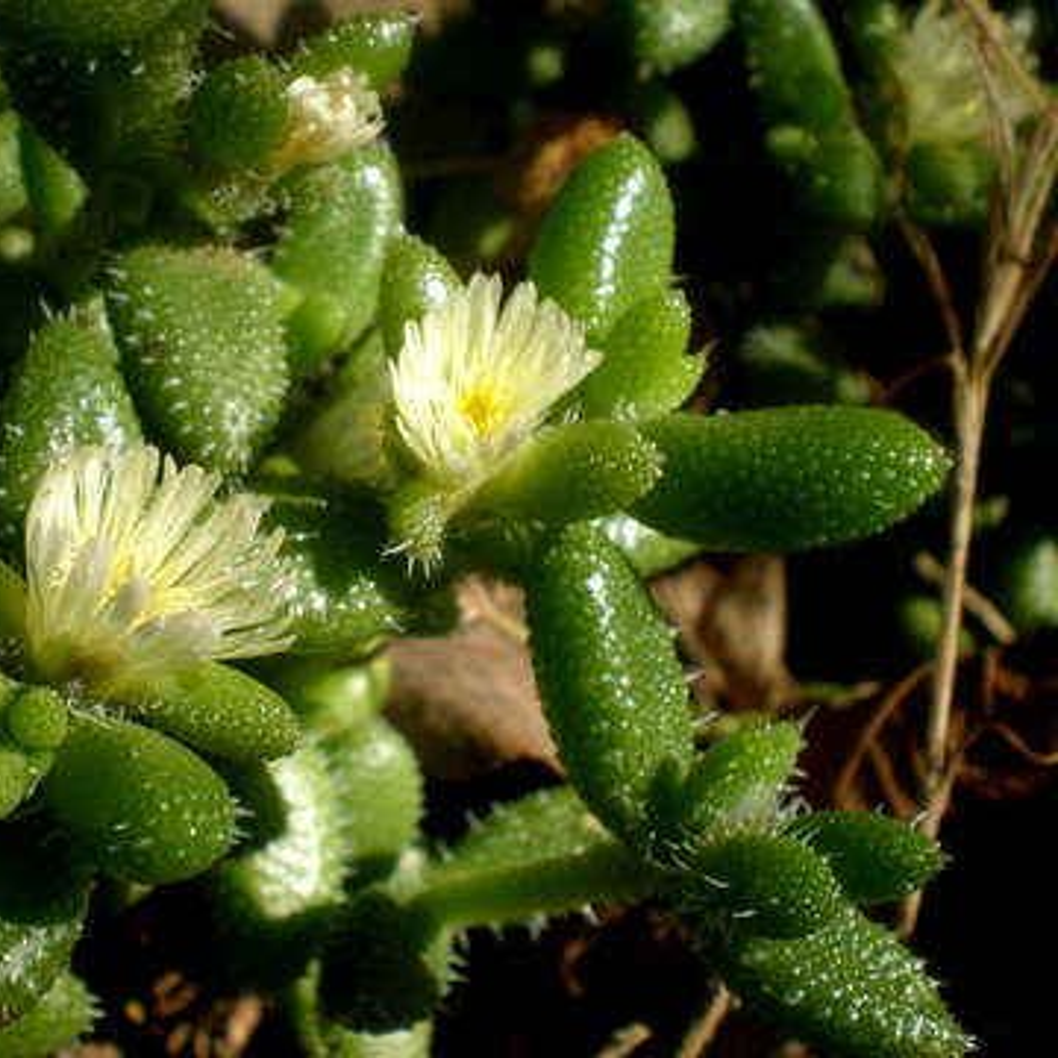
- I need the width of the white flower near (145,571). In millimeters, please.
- 13 mm
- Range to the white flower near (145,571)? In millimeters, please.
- 124 mm
